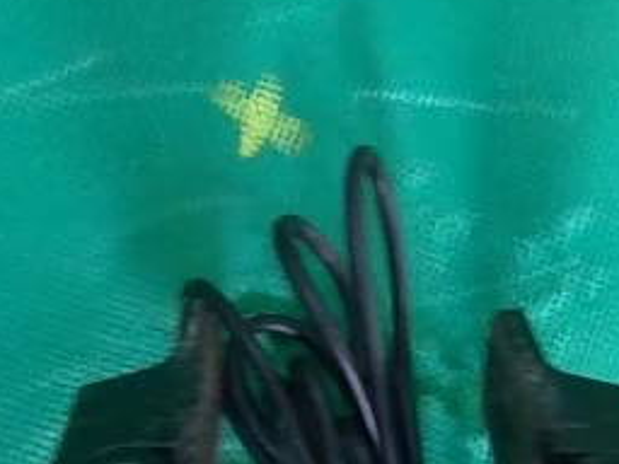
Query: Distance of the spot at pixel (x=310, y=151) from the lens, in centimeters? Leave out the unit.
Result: 18.1
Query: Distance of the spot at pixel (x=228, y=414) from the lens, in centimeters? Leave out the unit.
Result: 16.1
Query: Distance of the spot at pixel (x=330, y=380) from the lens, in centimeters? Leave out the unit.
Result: 16.4
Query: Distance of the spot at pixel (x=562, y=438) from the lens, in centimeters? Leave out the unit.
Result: 12.4
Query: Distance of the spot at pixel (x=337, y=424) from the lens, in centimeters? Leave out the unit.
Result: 16.1
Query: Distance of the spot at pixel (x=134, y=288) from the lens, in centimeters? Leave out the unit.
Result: 16.9
